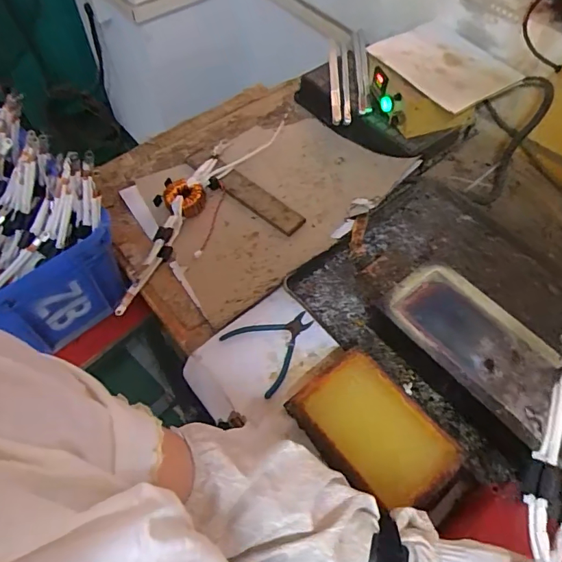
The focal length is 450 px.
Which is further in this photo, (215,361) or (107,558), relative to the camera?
(215,361)

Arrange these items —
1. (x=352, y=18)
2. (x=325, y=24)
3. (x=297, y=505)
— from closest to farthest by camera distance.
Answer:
(x=297, y=505) < (x=325, y=24) < (x=352, y=18)

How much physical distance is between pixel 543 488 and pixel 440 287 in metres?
0.339

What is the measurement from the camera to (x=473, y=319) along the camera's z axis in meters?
0.675

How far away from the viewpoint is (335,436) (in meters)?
0.616

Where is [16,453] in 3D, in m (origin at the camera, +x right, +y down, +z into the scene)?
(-0.122, 0.080, 0.211)

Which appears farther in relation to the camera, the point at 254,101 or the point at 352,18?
the point at 352,18

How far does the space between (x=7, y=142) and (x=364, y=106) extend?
2.331 feet

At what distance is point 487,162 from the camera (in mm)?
992

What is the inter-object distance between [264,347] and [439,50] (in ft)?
2.364

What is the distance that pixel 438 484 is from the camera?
562 mm

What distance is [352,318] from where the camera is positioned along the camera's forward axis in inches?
29.99

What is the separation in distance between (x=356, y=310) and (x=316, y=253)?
0.126 m

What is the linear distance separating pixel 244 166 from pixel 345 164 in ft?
0.716

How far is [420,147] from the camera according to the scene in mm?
952

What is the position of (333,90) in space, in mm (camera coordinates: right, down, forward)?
(118, -428, 1020)

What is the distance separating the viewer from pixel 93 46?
1.690 metres

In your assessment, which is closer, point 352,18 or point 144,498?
point 144,498

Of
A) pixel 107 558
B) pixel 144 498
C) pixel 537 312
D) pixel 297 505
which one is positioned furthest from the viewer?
pixel 537 312

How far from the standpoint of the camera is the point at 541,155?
38.47 inches

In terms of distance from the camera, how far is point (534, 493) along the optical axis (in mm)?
412

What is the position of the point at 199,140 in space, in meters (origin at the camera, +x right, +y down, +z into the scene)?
(-0.183, -0.313, 1.015)

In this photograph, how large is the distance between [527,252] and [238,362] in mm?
576
